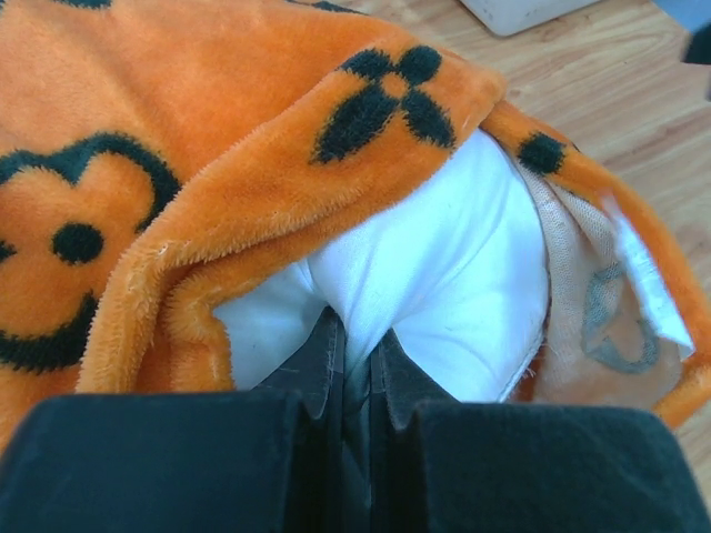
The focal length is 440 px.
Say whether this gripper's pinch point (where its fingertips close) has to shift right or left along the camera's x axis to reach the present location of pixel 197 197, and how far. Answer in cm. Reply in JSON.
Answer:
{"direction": "left", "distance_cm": 3.5}

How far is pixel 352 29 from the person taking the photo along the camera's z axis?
0.137 metres

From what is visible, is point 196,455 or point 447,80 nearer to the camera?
point 196,455

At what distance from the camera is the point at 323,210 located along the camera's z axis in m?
0.107

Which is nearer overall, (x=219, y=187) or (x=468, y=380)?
(x=219, y=187)

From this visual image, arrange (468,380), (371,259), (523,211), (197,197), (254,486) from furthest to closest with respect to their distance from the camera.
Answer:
(523,211) → (468,380) → (371,259) → (197,197) → (254,486)

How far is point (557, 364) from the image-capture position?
0.182 m

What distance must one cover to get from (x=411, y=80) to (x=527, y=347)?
0.352 ft

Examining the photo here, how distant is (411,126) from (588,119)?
0.391 metres

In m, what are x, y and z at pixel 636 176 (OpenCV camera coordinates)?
(0.257, -0.089, 0.403)

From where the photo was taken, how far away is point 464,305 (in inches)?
6.03

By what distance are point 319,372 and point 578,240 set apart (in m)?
0.137

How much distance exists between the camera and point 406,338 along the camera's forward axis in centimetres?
14.1

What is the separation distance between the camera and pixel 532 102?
0.433 metres

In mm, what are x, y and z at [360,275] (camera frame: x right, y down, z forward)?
(-1, 2, 121)

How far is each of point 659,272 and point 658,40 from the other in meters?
0.470

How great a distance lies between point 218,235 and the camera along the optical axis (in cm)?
9.3

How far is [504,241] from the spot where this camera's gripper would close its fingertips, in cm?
6.5

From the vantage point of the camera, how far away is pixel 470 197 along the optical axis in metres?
0.152

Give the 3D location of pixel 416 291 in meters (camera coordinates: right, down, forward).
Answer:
(0.016, 0.006, 0.134)

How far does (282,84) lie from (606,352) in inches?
6.30

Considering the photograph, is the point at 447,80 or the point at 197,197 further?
the point at 447,80

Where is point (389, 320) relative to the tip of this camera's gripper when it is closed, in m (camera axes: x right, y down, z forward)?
(0.008, -0.004, -0.027)

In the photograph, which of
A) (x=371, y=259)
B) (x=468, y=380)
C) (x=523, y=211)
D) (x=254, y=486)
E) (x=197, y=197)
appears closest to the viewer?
(x=254, y=486)

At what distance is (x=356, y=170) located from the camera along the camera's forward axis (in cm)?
11.1

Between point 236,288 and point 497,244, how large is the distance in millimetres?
102

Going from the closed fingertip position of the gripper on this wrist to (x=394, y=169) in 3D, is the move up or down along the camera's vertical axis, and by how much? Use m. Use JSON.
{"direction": "up", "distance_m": 0.046}
